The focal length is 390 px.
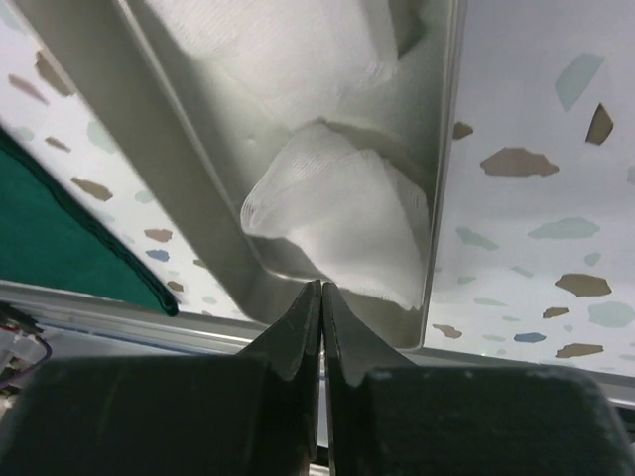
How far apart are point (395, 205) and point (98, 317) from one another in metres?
0.38

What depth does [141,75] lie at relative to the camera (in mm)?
114

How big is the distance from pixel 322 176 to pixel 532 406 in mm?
97

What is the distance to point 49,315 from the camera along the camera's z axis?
17.52 inches

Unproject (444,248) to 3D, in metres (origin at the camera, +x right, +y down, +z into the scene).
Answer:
(0.048, 0.002, 0.159)

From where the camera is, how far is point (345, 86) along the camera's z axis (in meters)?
0.09

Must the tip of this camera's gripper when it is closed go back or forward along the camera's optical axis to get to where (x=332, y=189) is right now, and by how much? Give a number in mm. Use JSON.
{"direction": "back", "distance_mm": 25}

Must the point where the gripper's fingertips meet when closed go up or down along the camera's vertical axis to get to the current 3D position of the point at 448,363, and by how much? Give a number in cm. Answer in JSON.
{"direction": "down", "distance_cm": 6.0}

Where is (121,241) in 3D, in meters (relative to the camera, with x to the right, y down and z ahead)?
(-0.121, -0.002, 0.231)

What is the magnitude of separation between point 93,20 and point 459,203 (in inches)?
4.71

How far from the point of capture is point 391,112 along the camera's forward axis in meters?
0.11

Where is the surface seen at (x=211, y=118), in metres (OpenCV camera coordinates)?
(-0.038, -0.042, 0.131)

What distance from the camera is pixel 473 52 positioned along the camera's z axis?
9.3cm

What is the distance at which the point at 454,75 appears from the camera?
0.10m

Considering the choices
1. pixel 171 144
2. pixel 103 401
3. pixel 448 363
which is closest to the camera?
pixel 103 401

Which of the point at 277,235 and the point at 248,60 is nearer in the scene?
the point at 248,60

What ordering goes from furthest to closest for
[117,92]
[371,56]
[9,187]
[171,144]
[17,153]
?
[9,187], [17,153], [171,144], [117,92], [371,56]

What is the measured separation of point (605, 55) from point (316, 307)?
0.306 ft

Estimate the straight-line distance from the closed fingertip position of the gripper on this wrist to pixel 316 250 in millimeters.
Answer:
16

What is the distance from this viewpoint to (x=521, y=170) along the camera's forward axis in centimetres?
11.8

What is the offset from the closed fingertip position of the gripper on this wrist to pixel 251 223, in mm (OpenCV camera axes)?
(-23, -25, -19)

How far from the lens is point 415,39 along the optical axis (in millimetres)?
94

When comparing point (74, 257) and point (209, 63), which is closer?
point (209, 63)

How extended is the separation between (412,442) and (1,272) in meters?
0.42

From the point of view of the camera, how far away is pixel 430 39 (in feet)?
0.30

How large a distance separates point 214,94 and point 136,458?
11.4cm

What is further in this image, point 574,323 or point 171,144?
point 574,323
